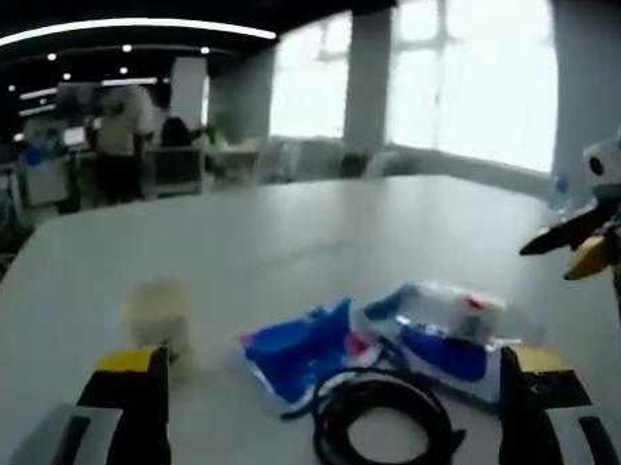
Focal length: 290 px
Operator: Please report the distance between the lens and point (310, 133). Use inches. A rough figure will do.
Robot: Approx. 149 in
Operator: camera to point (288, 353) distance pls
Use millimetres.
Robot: Approx. 236 mm
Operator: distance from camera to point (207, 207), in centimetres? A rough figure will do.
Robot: Approx. 81 cm
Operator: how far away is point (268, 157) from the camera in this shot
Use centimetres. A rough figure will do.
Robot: Approx. 266 cm
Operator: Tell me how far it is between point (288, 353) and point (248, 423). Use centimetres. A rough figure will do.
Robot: Approx. 7 cm
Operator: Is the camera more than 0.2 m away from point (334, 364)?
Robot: Yes
